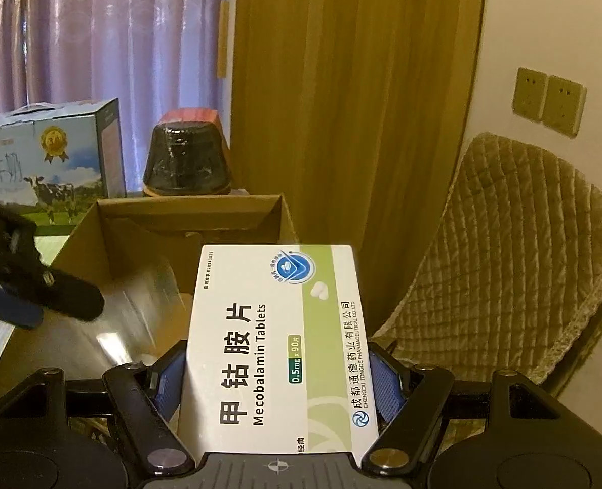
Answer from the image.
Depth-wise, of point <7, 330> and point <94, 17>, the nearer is point <7, 330>.
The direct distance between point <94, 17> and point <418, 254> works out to 144.6 centimeters.
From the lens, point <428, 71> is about 70.0 centimeters away.
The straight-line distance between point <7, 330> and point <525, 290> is 74.3 centimeters.
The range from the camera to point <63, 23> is 108.5 centimeters.
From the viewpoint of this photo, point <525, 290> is 53.0 centimeters away.
